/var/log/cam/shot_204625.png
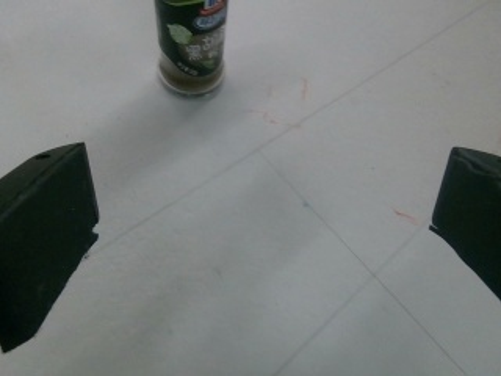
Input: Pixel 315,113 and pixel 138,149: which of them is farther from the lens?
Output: Pixel 315,113 is the more distant one.
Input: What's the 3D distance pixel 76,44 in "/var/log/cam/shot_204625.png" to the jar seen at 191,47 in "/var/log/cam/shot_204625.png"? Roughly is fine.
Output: ~94mm
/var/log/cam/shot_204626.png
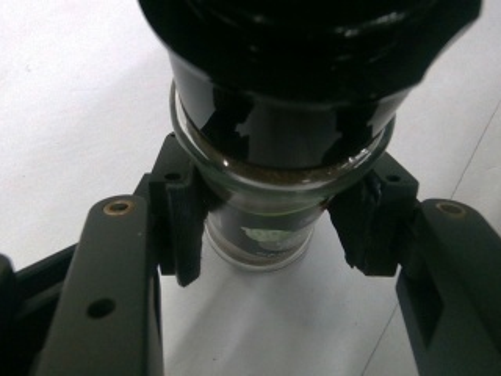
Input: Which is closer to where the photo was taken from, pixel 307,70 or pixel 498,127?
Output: Pixel 307,70 is nearer.
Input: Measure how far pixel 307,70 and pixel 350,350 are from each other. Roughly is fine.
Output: I get 111mm.
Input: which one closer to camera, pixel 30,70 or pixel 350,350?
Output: The closer one is pixel 350,350.
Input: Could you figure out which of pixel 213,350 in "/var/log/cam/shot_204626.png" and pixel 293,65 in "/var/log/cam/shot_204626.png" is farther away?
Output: Pixel 213,350 in "/var/log/cam/shot_204626.png" is more distant.
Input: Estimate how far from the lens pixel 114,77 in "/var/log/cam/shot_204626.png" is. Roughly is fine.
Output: 163mm, roughly.
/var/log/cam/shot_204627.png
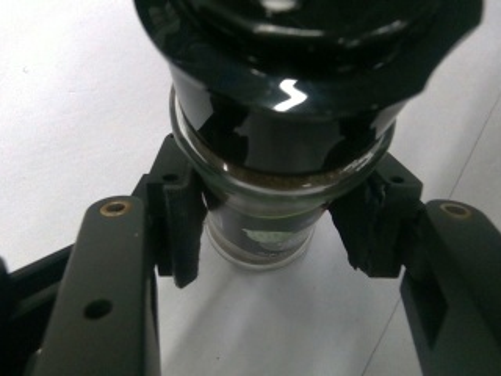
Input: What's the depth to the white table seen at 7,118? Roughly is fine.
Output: 152mm from the camera.
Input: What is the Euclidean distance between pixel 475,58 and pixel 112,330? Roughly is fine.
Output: It comes to 202mm.
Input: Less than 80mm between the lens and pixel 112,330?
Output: yes
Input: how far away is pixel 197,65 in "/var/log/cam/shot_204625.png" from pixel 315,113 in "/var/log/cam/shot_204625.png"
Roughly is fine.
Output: Somewhere around 79mm.
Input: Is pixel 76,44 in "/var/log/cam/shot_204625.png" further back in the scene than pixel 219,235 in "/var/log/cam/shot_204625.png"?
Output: yes
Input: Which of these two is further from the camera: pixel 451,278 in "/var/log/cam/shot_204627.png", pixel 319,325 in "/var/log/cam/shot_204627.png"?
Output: Pixel 319,325 in "/var/log/cam/shot_204627.png" is farther.
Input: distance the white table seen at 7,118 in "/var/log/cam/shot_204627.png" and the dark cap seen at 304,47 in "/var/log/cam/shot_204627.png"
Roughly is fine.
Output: Just about 167mm.
